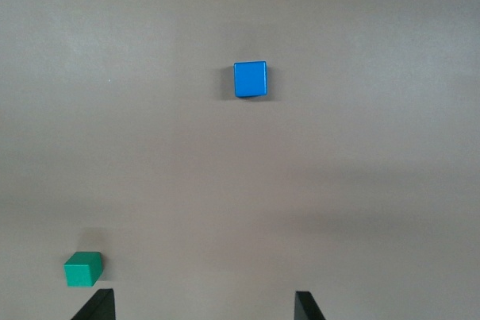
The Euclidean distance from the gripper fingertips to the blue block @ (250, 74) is 38.4 centimeters.
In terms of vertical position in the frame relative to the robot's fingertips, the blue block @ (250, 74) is further up.
